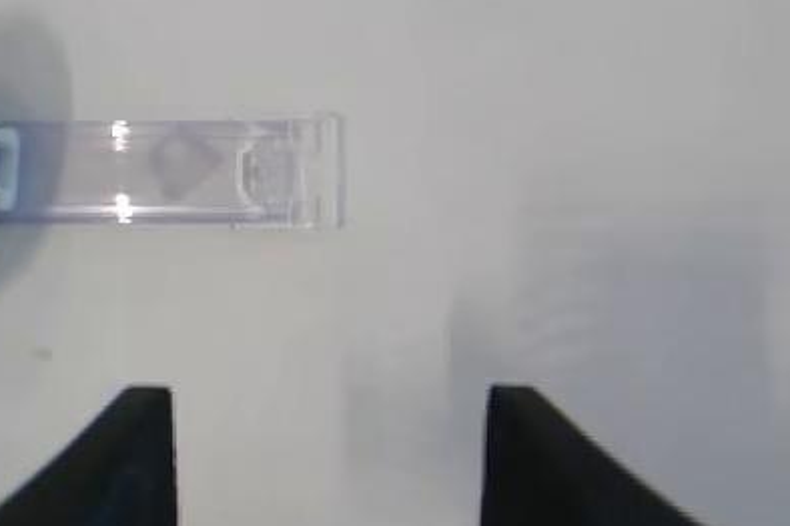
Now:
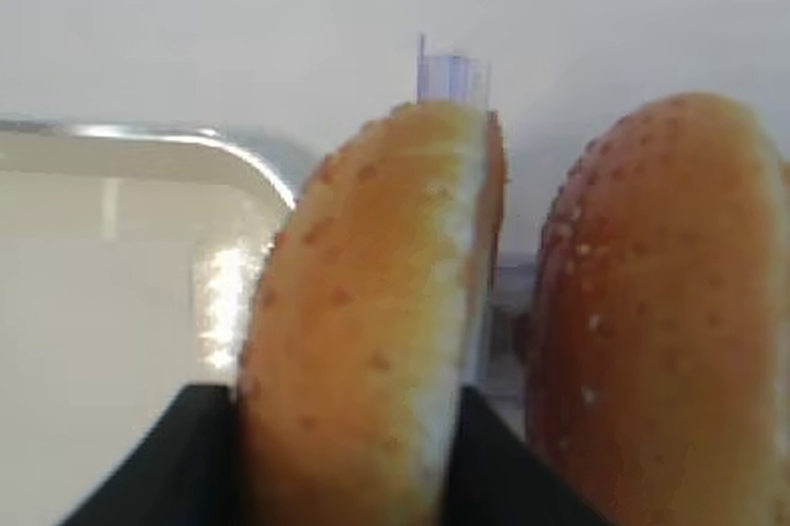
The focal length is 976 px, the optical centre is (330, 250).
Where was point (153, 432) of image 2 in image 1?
on the gripper
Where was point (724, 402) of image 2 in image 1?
out of view
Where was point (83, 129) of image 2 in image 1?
out of view
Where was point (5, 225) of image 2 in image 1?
out of view
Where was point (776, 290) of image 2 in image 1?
out of view
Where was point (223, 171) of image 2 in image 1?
out of view
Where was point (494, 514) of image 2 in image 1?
on the gripper
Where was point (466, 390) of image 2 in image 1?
on the gripper
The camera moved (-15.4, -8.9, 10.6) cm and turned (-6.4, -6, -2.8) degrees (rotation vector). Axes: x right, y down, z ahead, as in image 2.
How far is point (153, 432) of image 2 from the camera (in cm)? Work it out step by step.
Same point in image 1: it moves with the camera, so can't triangulate
Depth ≈ 10.3 cm
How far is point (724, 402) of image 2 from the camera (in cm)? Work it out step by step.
Same point in image 1: out of view, so can't triangulate
Depth ≈ 13.1 cm
